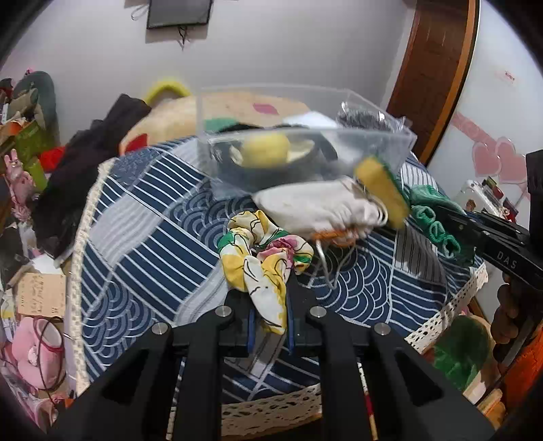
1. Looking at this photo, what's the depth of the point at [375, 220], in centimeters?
16.1 cm
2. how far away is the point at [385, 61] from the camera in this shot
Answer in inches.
55.4 in
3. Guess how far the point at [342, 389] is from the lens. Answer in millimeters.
41 mm
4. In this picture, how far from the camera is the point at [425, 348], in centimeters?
11.5 cm
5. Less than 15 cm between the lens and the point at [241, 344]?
yes
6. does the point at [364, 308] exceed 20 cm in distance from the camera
no
